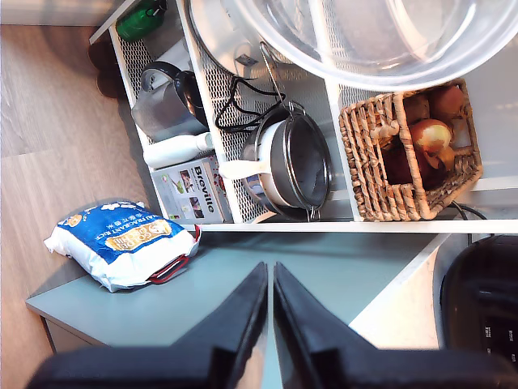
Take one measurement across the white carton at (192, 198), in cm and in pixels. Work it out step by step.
Actual size ≈ 17.2 cm
Edges: (182, 163), (199, 224)
Size in the image = sqrt((199 - 182)^2 + (224 - 163)^2) = 63 px
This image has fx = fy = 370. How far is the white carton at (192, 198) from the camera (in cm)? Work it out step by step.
Distance from the camera = focal length * actual size / size in the image = 370 * 17.2 / 63 = 101.0 cm
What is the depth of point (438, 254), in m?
0.609
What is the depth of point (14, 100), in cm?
102.6
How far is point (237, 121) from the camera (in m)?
0.895
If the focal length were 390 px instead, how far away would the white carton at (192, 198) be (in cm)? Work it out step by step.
Distance from the camera = focal length * actual size / size in the image = 390 * 17.2 / 63 = 106.5 cm
